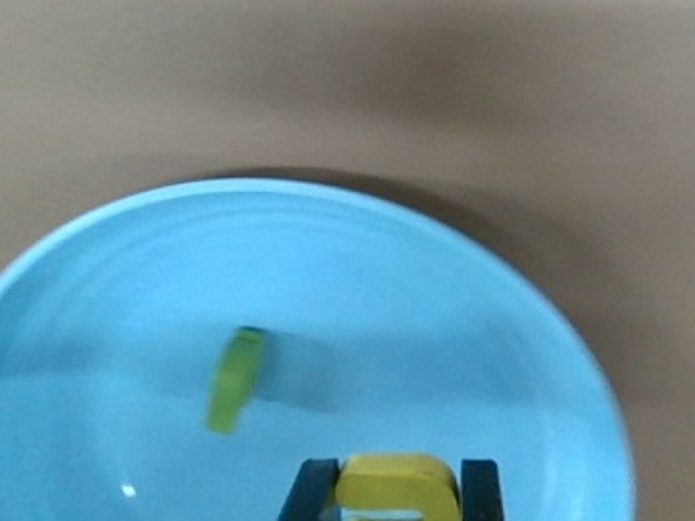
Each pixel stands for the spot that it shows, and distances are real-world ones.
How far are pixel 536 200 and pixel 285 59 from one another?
0.257ft

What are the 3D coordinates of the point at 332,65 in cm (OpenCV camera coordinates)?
(-0.4, -5.2, 20.8)

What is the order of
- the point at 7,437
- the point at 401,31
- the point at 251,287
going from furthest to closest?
the point at 7,437 → the point at 251,287 → the point at 401,31

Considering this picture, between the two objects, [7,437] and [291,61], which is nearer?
[291,61]

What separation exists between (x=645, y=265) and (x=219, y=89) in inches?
5.06

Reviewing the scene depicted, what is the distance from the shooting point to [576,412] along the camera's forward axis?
21.8cm

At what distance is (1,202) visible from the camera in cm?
23.9

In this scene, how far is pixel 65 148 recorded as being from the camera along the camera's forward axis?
0.754 feet

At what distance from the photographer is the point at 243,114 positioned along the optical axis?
21.7 centimetres

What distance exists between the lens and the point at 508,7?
19.5 cm

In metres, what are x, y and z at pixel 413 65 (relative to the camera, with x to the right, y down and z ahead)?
(0.018, -0.052, 0.205)

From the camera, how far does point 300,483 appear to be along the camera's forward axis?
0.507ft

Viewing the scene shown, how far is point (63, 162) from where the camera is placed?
231 mm

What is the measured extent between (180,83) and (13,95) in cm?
4.8

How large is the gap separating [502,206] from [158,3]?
10.7cm

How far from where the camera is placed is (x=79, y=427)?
0.840 ft

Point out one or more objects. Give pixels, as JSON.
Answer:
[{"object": "yellow letter", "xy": [388, 517]}]

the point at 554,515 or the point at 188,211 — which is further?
the point at 554,515
